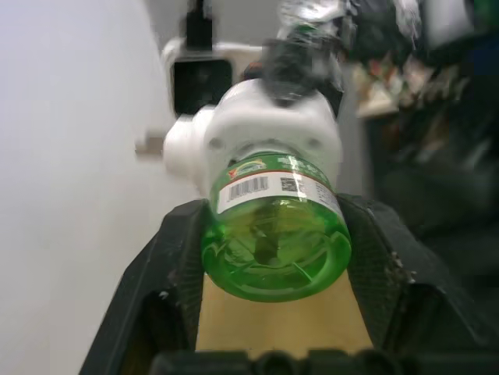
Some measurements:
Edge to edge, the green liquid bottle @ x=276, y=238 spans 3.8 cm.
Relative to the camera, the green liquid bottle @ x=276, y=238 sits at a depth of 8.5 cm.
